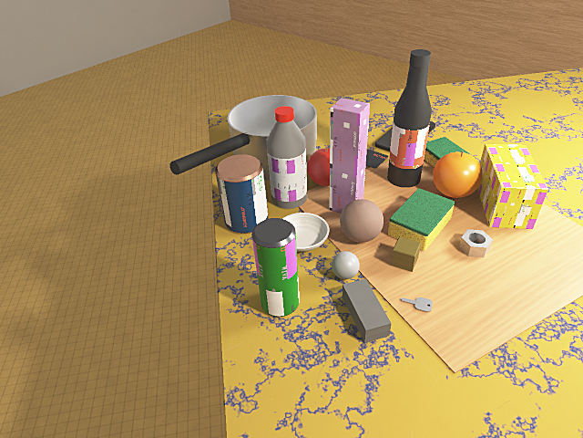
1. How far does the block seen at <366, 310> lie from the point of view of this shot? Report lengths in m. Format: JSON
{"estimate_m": 0.574}
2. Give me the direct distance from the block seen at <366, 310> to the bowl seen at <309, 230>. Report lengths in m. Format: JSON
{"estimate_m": 0.195}
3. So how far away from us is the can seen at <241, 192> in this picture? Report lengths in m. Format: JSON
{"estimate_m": 0.682}
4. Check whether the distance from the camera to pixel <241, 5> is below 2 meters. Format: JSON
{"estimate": false}
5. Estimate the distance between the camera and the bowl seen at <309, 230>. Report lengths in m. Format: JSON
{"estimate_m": 0.728}
